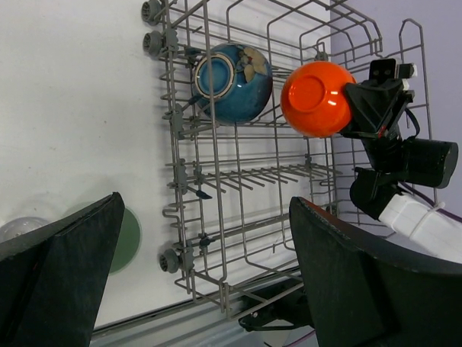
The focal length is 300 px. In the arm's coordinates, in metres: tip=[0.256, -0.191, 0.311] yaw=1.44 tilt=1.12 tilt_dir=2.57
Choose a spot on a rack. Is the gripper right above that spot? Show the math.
Rack: at (235, 175)
Going straight down, the gripper lands at: (57, 191)
Gap right in the picture ~ 0.296 m
Gap up in the picture ~ 0.031 m
Picture right, in the arm's axes = (cos(yaw), sin(yaw)) = (cos(1.44), sin(1.44)) = (0.130, 0.991)
Picture up, in the arm's axes = (-sin(yaw), cos(yaw)) = (-0.991, 0.130)
Move = gap right * picture right + gap up * picture up = 0.296 * (0.130, 0.991) + 0.031 * (-0.991, 0.130) = (0.008, 0.297) m
New position = tip + move = (0.256, -0.191) + (0.008, 0.297) = (0.264, 0.106) m
Length of the move = sqrt(0.008**2 + 0.297**2) = 0.297 m
Lined up (within 0.02 m)? 0.297 >= 0.02, so no
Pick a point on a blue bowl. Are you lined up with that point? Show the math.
Blue bowl: at (242, 72)
Going straight down, the gripper lands at: (57, 191)
Gap right in the picture ~ 0.182 m
Gap up in the picture ~ 0.160 m
Picture right, in the arm's axes = (cos(yaw), sin(yaw)) = (cos(1.44), sin(1.44)) = (0.130, 0.991)
Picture up, in the arm's axes = (-sin(yaw), cos(yaw)) = (-0.991, 0.130)
Move = gap right * picture right + gap up * picture up = 0.182 * (0.130, 0.991) + 0.160 * (-0.991, 0.130) = (-0.135, 0.201) m
New position = tip + move = (0.256, -0.191) + (-0.135, 0.201) = (0.121, 0.010) m
Length of the move = sqrt((-0.135)**2 + 0.201**2) = 0.242 m
Lined up (within 0.02 m)? 0.242 >= 0.02, so no
